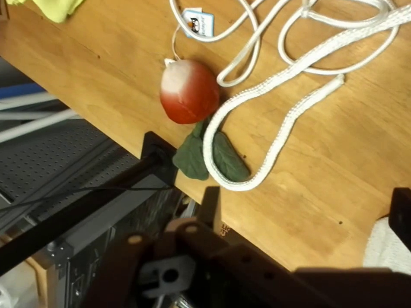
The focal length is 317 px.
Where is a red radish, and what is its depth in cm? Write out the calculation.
Location: (193, 94)
Endpoints: (184, 124), (196, 60)
Size in pixels = √((196 − 184)² + (124 − 60)²) = 65 px
Actual size ≈ 7.9 cm
Distance = focal length × actual size ÷ size in pixels = 317 × 7.9 ÷ 65 = 38.5 cm
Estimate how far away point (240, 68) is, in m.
0.401
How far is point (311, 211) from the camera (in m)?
0.454
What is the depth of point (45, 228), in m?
0.388
